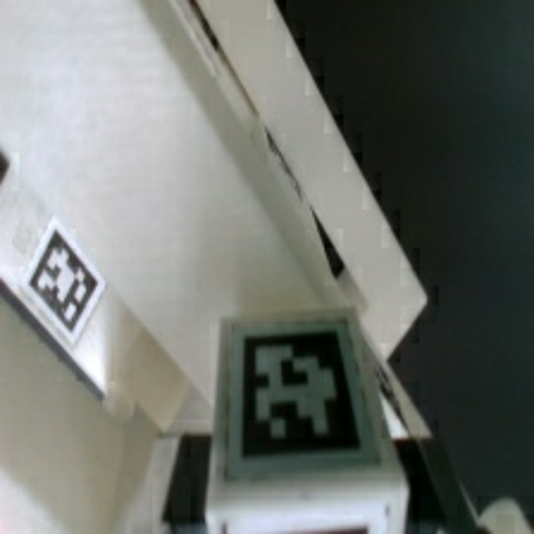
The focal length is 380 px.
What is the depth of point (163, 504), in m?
0.066
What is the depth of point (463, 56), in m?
0.180
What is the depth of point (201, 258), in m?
0.087
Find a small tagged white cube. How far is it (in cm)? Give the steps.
Location: (303, 444)
Endpoints: (215, 421), (382, 421)
Apparent size = 382 - 215 = 167 px
Physical size ≈ 2.9 cm
Depth = focal length × physical size / apparent size = 380 × 2.9 / 167 = 6.6 cm
